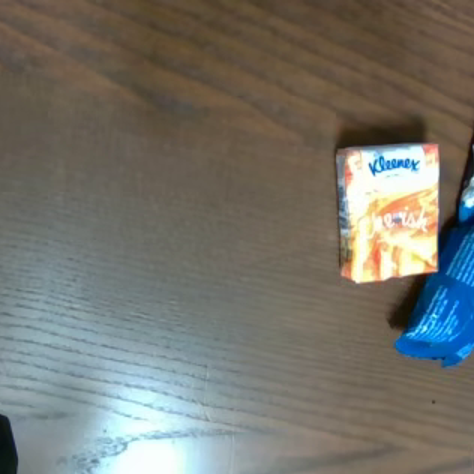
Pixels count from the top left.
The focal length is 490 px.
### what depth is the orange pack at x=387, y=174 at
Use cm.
Approximately 25.9 cm.

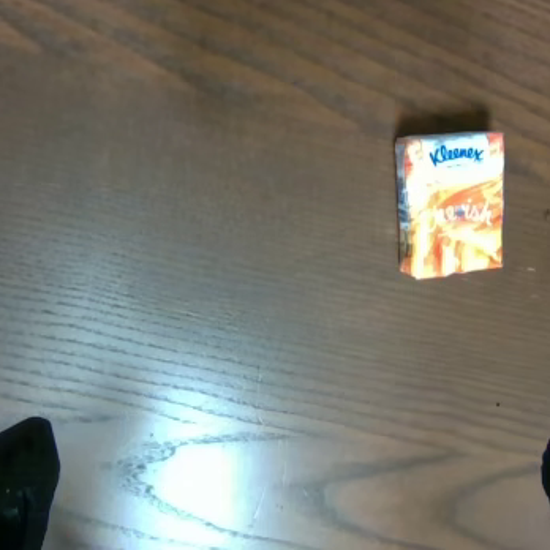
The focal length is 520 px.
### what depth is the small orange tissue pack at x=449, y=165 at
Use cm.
Approximately 26.1 cm.

